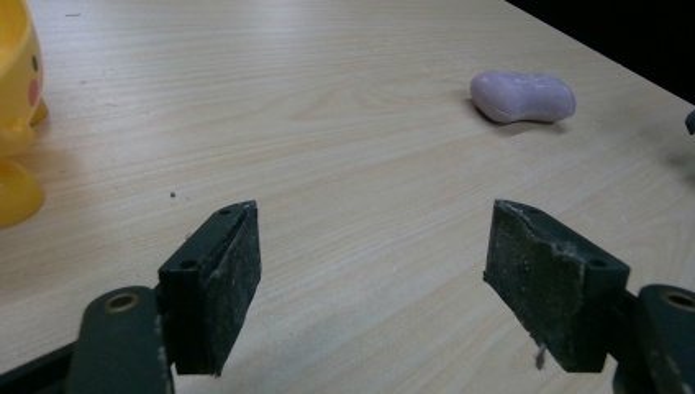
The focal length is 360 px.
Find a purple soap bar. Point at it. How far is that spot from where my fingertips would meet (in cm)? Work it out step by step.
Where the fingertips would meet: pixel (377, 220), depth ≈ 11.4 cm
Purple soap bar: pixel (515, 96), depth ≈ 27.9 cm
Ahead = object depth − fingertip depth = 27.9 − 11.4 = 16.5 cm
Right of the fingertips ≈ 12.3 cm
Down from the fingertips ≈ -8.7 cm
Distance = √(ahead² + right² + down²) = √(16.5² + 12.3² + (-8.7)²) = 22.3 cm
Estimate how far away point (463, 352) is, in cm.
14.7
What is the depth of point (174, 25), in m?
0.274
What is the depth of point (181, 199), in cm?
16.5
